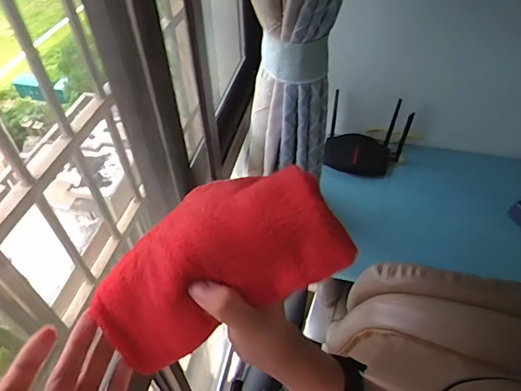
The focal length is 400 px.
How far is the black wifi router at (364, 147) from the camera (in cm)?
115.1
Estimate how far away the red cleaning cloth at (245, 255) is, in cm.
26.7
